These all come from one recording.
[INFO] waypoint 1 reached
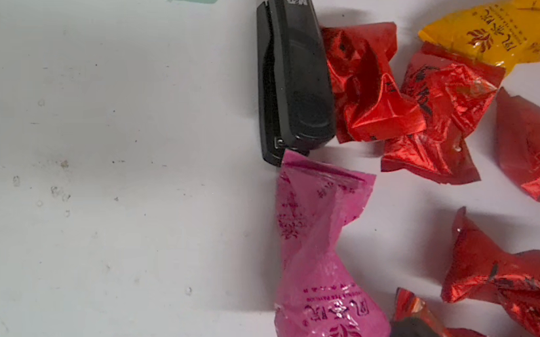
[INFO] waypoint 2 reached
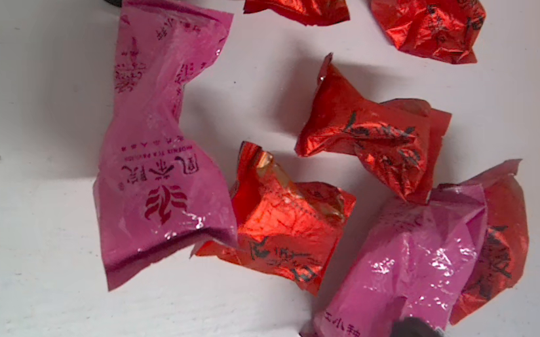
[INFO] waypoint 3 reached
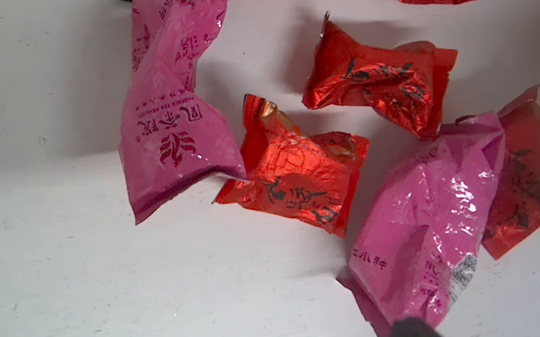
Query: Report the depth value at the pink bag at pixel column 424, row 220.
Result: About 240 mm.
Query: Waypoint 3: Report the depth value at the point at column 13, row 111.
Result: Roughly 209 mm.
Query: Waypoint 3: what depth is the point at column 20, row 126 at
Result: Roughly 211 mm.
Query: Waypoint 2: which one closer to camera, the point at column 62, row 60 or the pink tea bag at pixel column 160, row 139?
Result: The pink tea bag at pixel column 160, row 139.
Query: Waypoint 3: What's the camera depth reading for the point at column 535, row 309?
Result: I'd estimate 330 mm.
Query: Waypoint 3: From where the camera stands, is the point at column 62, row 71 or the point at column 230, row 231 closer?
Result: Pretty sure it's the point at column 62, row 71.
